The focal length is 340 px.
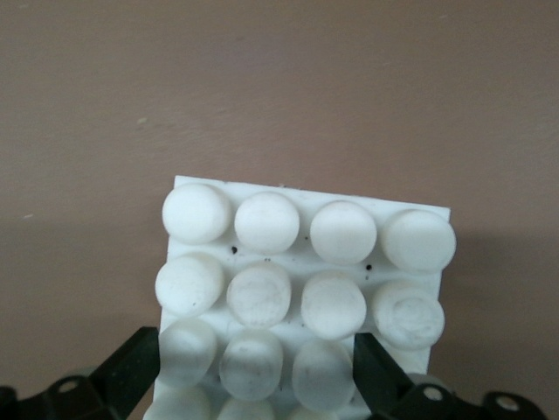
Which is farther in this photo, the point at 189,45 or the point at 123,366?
the point at 189,45

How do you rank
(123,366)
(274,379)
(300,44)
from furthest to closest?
1. (300,44)
2. (274,379)
3. (123,366)

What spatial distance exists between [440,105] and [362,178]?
4.9cm

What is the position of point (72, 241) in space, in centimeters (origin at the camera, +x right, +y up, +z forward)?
(-10.9, -1.5, 17.5)

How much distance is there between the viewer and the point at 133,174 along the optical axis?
0.563 ft

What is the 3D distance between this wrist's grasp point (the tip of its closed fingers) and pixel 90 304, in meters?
0.09

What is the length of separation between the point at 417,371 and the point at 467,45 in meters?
0.15

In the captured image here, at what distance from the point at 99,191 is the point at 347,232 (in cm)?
12.7

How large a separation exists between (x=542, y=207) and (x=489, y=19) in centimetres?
8.9

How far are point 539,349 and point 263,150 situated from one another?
0.16 m

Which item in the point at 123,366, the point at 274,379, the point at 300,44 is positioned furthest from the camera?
the point at 300,44

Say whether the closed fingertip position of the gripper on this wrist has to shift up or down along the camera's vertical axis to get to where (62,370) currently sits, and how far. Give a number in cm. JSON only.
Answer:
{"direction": "down", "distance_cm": 2.5}

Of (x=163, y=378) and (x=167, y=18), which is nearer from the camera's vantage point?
(x=163, y=378)

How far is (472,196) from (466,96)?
0.05m

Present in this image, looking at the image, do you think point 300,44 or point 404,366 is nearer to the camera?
point 404,366

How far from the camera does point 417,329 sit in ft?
0.43

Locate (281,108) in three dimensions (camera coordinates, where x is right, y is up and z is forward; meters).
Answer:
(0.000, 0.050, 0.164)

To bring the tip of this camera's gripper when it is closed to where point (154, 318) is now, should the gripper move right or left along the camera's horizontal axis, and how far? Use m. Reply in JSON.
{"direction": "left", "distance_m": 0.055}

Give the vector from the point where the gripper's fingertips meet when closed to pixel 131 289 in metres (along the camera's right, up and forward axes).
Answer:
(-0.066, 0.020, 0.009)

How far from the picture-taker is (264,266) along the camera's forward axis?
0.14 metres

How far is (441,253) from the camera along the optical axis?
134 mm

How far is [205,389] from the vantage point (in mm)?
150

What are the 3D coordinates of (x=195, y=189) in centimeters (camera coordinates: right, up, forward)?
(-3.6, 0.9, 14.0)

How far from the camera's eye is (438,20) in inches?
6.13

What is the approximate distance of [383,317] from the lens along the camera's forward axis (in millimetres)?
136

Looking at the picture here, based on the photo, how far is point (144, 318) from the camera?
0.17 metres

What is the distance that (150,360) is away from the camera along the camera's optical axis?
14.2cm
